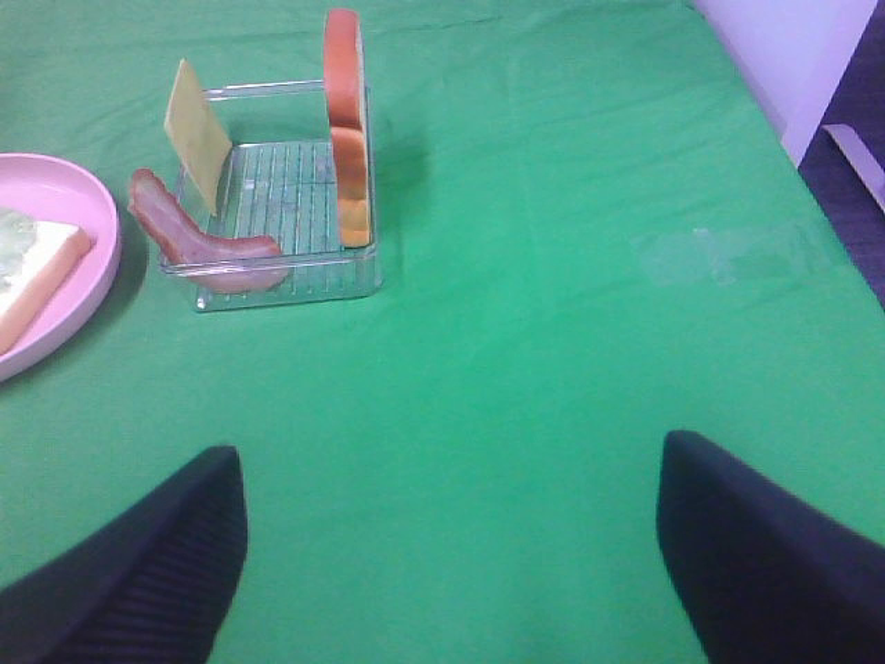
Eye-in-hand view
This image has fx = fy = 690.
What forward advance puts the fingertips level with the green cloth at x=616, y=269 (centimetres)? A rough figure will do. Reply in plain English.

The approach depth from the fingertips to the green cloth at x=616, y=269 is about 35 cm.

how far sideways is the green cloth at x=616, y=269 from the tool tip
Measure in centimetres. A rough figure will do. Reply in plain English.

Laterally, the green cloth at x=616, y=269 lies away from the gripper tips by 13 cm to the right.

